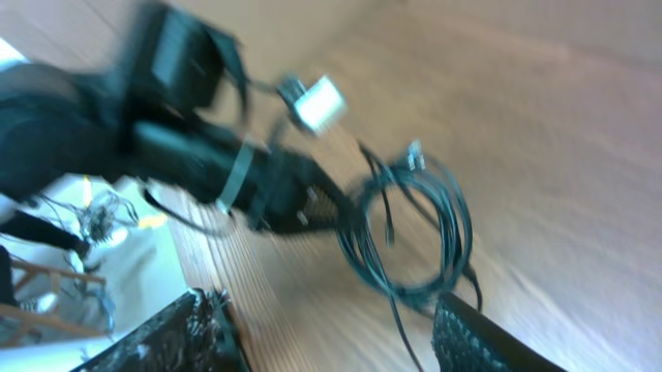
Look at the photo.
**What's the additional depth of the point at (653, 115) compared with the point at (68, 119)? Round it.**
27 centimeters.

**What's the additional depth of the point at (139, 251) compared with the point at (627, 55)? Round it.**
160 centimeters.

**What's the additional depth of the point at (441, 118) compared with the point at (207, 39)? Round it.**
39 centimeters.

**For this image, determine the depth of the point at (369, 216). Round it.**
55 centimeters.

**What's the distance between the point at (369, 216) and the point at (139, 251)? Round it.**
205 centimeters.

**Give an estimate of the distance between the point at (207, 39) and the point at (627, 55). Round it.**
63 centimeters.

